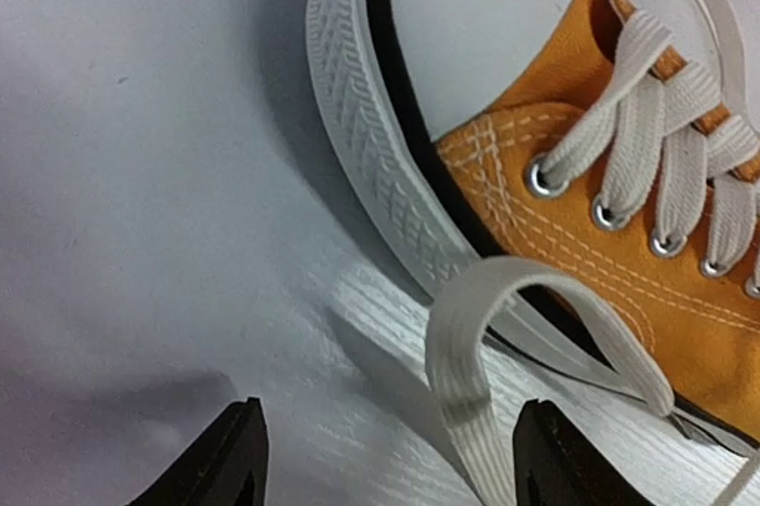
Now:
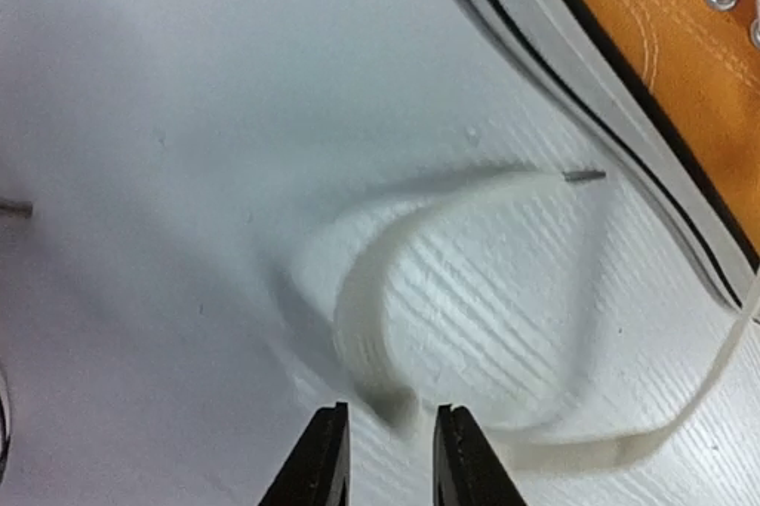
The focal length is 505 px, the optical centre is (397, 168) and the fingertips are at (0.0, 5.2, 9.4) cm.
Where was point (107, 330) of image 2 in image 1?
out of view
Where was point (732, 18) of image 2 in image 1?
[727, 280]
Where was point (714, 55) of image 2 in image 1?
[708, 317]
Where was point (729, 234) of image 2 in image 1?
[725, 431]
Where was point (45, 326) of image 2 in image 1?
out of view
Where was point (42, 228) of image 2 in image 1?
out of view
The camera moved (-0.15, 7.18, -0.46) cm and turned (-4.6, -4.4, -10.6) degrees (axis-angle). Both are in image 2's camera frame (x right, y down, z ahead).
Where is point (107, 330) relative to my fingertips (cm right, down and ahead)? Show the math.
Same point in image 1: out of view, so can't triangulate
Depth ≈ 10.4 cm
Right of the camera ≈ -7.0 cm
Down from the camera ≈ 3.9 cm
From the fingertips = (right, down, depth) − fingertips = (-7.0, 3.9, 10.4) − (0.0, 5.2, 9.4) = (-7.0, -1.3, 1.0) cm
Would closing now pinch that exact spot? no
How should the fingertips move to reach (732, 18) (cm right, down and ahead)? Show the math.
Same point in image 1: (727, 280)
Lens distortion: too large to triangulate
Depth ≈ 10.3 cm
Right of the camera ≈ 8.4 cm
Down from the camera ≈ -3.7 cm
From the fingertips = (right, down, depth) − fingertips = (8.4, -3.7, 10.3) − (0.0, 5.2, 9.4) = (8.4, -8.9, 0.9) cm
Would closing now pinch that exact spot? no
